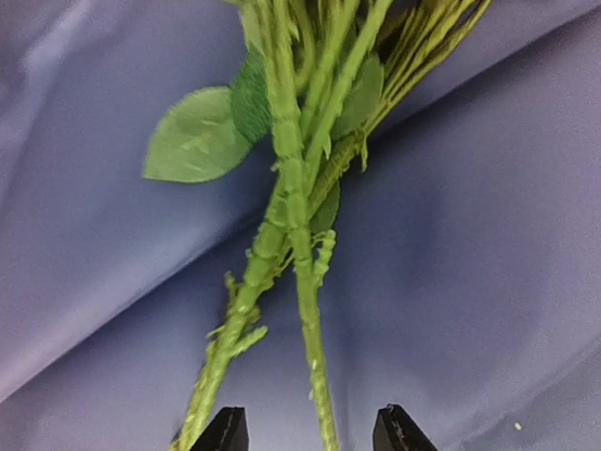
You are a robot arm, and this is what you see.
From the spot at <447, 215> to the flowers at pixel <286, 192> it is 2.2 in.
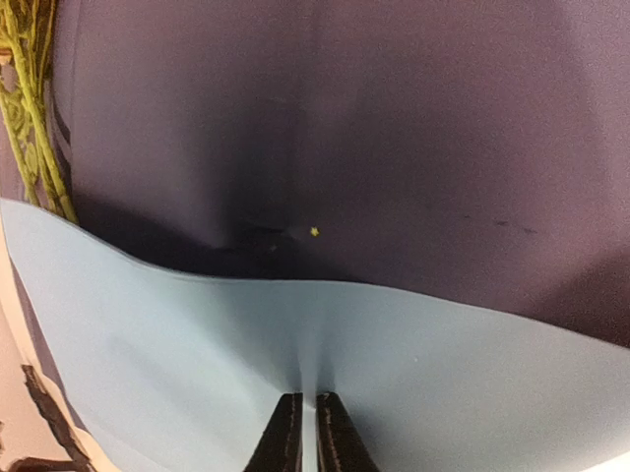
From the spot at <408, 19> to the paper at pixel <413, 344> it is 2.9 in.
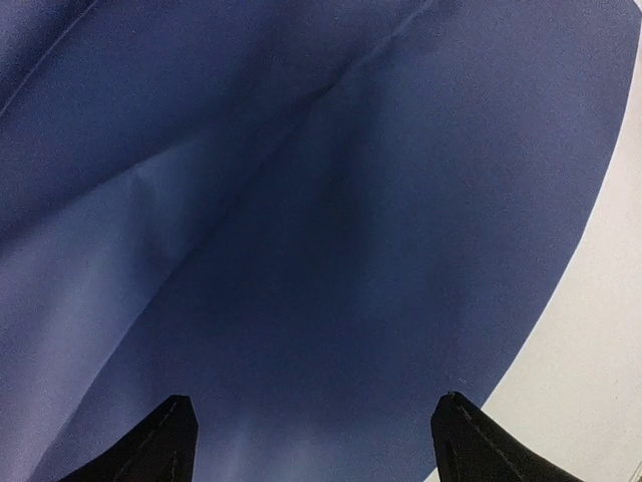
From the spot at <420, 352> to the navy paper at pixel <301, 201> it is 4.0 in.
